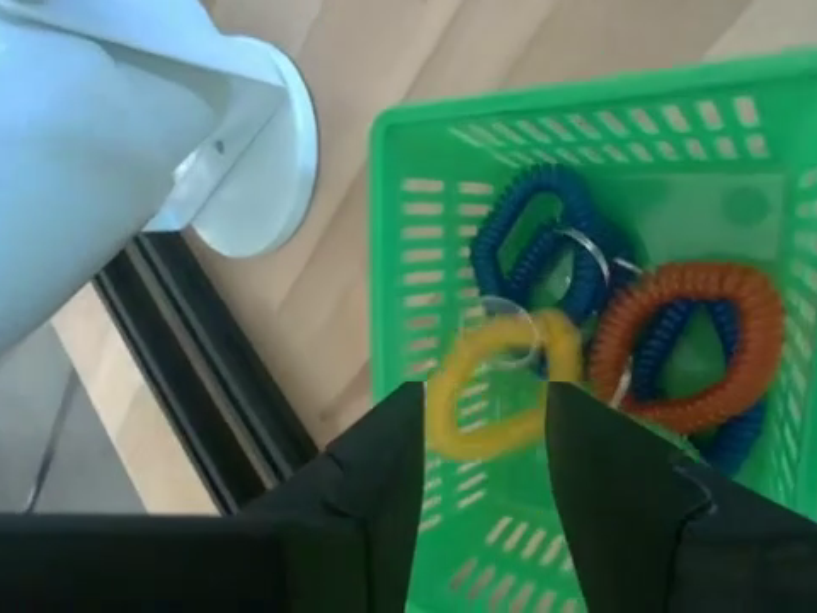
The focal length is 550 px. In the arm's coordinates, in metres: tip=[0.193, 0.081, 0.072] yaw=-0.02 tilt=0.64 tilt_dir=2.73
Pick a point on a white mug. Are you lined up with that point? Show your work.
White mug: pixel (45, 145)
Going straight down, the gripper lands at: (588, 356)
Error right in the image ≈ -0.133 m
Error up in the image ≈ 0.061 m
Image right, in the arm's axes = (cos(yaw), sin(yaw)) = (cos(-0.02), sin(-0.02)) = (1.000, -0.020)
Image up, in the arm's axes = (-sin(yaw), cos(yaw)) = (0.020, 1.000)
Move = error right * image right + error up * image up = -0.133 * (1.000, -0.020) + 0.061 * (0.020, 1.000) = (-0.132, 0.064) m
New position = tip + move = (0.193, 0.081) + (-0.132, 0.064) = (0.061, 0.145) m
Distance to move = sqrt((-0.132)^2 + 0.064^2) = 0.147 m
Lined up (within 0.02 m)? 0.147 >= 0.02, so no
